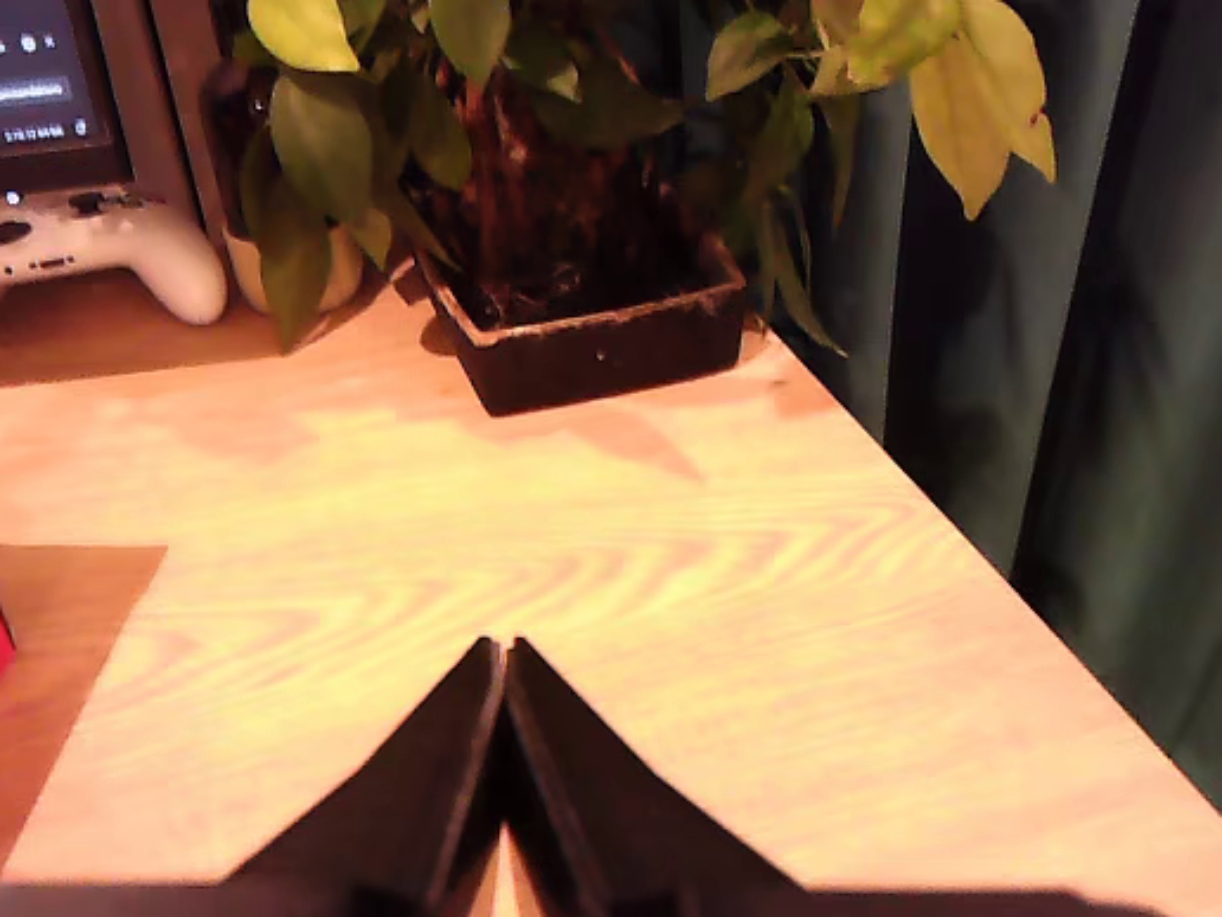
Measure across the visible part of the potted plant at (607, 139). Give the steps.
Actual span ~ 30.4 cm
Opposite edges: (249, 139), (1050, 139)
Span in the image = 1050 - 249 = 801 px
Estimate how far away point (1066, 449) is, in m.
0.73
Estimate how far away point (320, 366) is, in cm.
50.0
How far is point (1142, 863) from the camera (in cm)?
27.1
